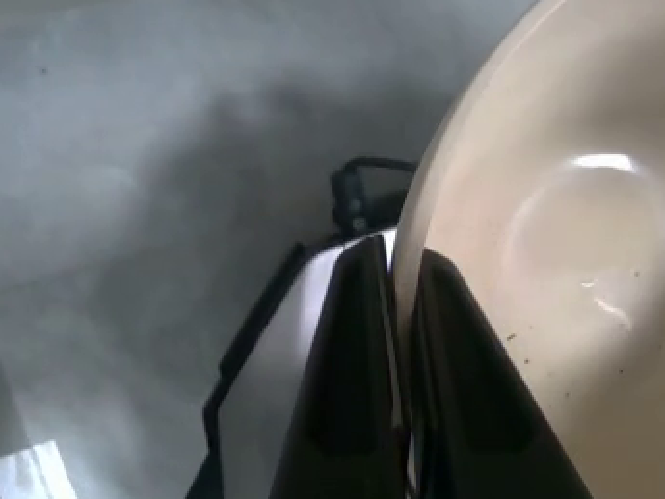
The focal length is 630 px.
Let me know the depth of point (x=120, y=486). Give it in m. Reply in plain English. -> About 0.718 meters.
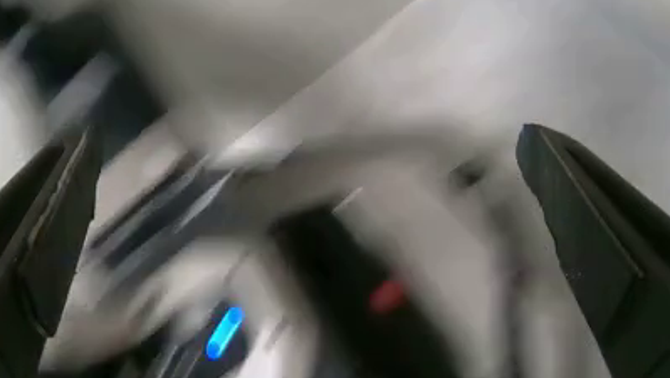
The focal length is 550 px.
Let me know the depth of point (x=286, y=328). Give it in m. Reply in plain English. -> About 0.428 meters.
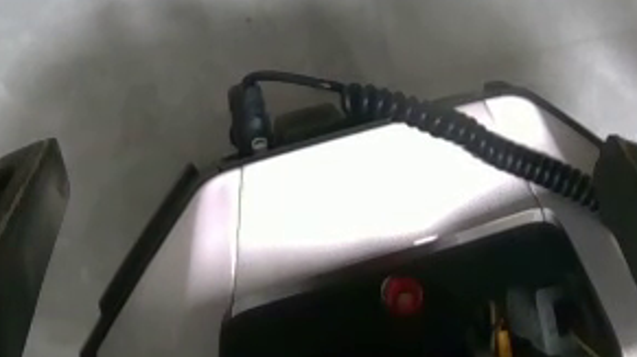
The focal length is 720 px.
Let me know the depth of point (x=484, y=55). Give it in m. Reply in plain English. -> About 0.744 meters.
